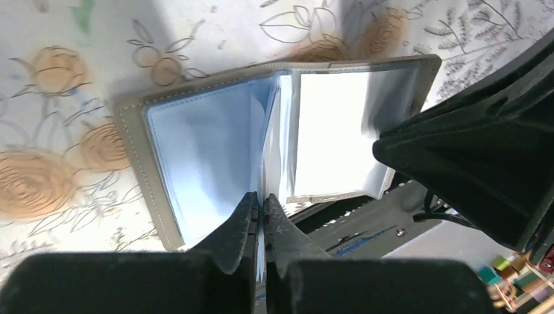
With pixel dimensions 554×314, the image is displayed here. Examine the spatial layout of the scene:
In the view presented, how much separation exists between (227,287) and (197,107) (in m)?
0.114

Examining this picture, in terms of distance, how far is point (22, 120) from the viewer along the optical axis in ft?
0.388

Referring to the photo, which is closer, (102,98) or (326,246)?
(102,98)

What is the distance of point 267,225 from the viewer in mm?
101

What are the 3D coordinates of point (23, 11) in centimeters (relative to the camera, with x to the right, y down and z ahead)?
(-8.2, -4.7, 10.0)

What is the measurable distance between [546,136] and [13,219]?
0.703 feet

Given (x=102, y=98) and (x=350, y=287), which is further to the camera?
(x=102, y=98)

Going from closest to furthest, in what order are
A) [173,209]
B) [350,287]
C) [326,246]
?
[350,287] → [173,209] → [326,246]

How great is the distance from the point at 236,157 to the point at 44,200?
0.304ft

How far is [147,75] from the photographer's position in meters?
0.130

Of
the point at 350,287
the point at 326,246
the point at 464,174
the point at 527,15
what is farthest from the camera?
the point at 326,246

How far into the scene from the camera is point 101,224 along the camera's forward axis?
0.165 metres

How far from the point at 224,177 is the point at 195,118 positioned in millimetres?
42

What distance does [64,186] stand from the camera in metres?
0.143

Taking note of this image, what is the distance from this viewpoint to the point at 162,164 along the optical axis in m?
0.158

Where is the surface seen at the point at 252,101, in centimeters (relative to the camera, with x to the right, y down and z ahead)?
(-1.2, -2.7, 15.7)

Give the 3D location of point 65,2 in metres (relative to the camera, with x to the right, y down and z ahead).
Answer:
(-0.070, -0.051, 0.103)

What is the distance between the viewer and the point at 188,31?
127mm

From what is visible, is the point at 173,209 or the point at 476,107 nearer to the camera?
the point at 476,107

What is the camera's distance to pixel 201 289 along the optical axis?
34 mm

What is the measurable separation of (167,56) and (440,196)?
0.142 m

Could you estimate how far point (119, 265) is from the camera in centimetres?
3.2

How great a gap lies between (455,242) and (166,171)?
458 millimetres
